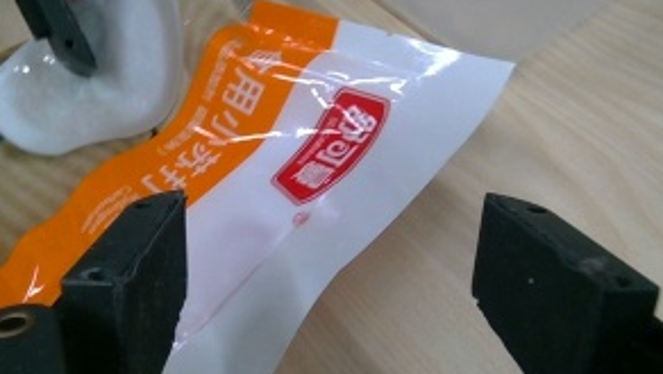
The depth at the spot at 462,286 is 16.5 cm.
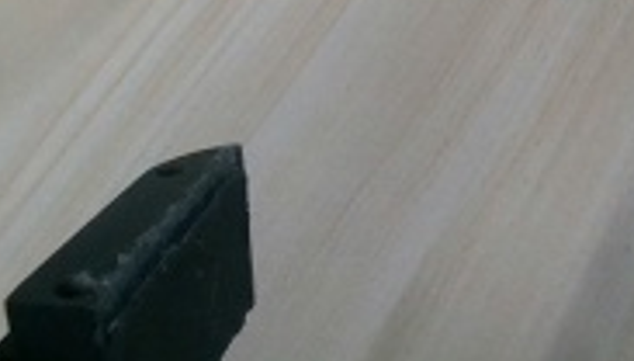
The depth at the spot at 209,109 is 16.3 cm.
